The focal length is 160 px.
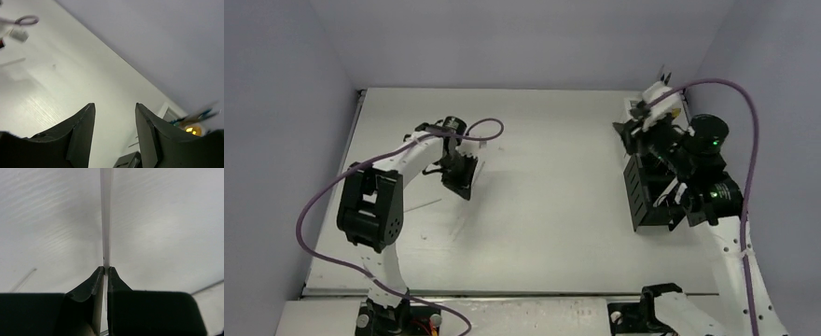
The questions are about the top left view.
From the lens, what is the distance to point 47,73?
1.806 ft

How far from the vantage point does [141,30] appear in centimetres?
58.8

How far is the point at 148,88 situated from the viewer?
2.161ft

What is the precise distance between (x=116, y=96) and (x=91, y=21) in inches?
14.04

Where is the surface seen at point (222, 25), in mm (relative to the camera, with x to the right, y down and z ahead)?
(317, -169, 440)

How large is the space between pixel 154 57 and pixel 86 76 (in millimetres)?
280

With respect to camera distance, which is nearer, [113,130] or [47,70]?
[113,130]

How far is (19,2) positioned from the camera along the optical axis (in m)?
0.697

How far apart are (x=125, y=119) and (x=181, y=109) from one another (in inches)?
10.97

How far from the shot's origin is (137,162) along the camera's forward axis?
35.5 centimetres

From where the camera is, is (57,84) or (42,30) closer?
(57,84)

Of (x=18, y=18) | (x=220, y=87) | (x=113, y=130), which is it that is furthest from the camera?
(x=18, y=18)

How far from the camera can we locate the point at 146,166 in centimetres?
9.7

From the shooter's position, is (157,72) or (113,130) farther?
(157,72)

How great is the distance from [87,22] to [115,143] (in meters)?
0.530

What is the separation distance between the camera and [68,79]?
1.849ft

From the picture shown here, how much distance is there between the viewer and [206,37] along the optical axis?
1.583ft

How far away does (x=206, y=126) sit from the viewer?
67.1 centimetres

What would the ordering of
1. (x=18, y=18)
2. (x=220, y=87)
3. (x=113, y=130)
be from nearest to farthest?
(x=113, y=130) → (x=220, y=87) → (x=18, y=18)

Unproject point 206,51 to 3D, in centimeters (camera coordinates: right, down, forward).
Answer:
(31.2, -10.7, 50.6)

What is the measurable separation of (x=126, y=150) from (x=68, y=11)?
2.135ft

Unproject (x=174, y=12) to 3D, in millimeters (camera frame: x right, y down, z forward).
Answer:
(197, -225, 488)

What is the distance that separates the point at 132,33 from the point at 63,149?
60.5 cm
